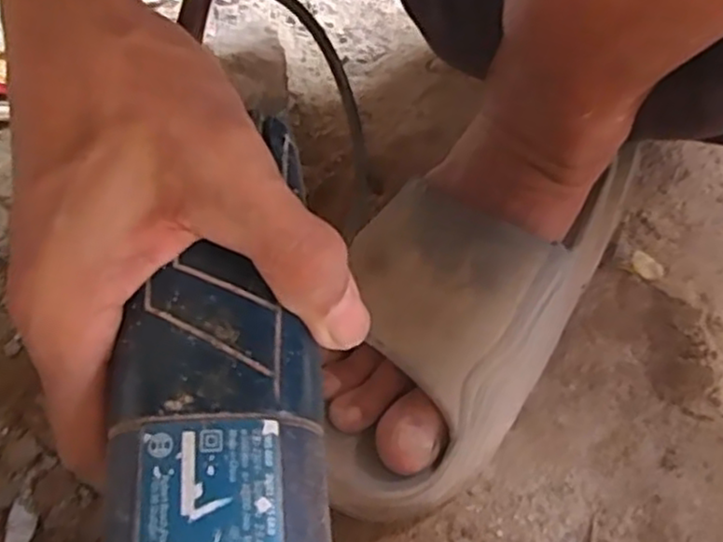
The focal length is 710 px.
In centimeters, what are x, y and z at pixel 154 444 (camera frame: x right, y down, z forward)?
(-5.4, 4.5, 17.4)

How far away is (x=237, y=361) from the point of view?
0.186 meters

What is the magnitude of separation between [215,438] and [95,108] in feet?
0.306

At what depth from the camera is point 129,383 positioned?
0.611ft

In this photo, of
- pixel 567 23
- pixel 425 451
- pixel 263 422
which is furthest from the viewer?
pixel 425 451

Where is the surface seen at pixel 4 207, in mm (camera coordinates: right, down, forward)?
(-235, -41, 443)

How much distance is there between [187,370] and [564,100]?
0.202 m

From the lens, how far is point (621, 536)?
35.0 centimetres

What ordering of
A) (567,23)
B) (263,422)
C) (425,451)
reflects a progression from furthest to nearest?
(425,451) > (567,23) > (263,422)

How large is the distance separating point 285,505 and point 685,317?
313 mm

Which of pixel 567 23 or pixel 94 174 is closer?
pixel 94 174

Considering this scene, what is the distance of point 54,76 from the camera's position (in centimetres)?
18.7

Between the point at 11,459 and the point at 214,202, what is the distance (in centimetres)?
23.5

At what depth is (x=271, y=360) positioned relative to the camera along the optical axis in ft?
0.620

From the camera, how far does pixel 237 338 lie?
18.9 centimetres

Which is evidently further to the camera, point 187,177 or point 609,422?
point 609,422

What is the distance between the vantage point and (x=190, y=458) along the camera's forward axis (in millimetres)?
173

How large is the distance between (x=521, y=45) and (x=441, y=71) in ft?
0.834

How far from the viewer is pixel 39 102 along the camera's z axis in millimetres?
188

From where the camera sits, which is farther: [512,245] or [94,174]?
[512,245]

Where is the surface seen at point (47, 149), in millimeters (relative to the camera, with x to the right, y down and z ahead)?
(-86, -33, 186)

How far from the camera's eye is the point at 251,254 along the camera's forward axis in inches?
7.50

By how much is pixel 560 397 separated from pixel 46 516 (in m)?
0.274
